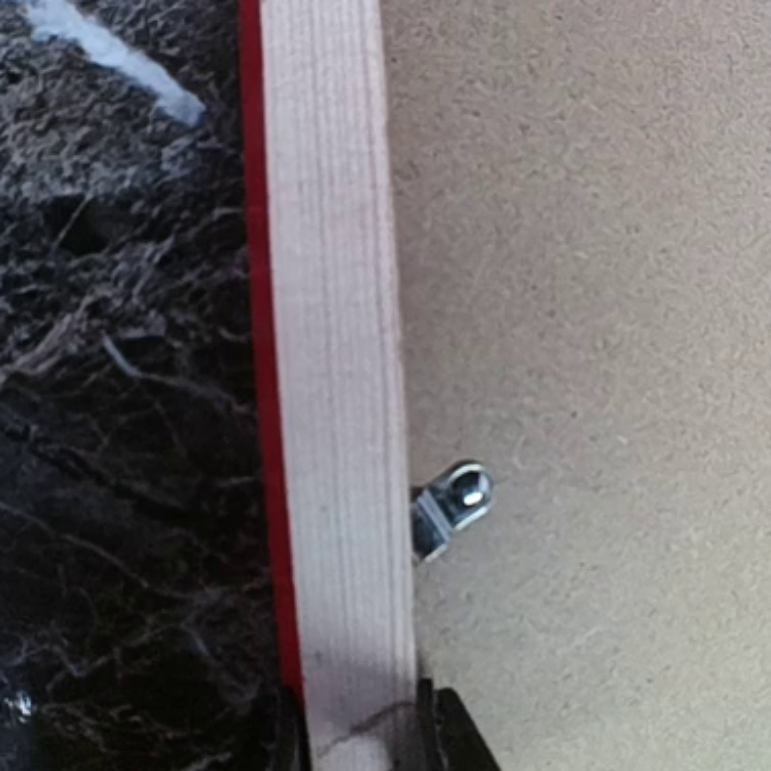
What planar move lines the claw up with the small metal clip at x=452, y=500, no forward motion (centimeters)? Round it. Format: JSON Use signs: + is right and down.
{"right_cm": 1, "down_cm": -2}

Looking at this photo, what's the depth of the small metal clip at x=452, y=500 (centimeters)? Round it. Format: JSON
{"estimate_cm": 10}

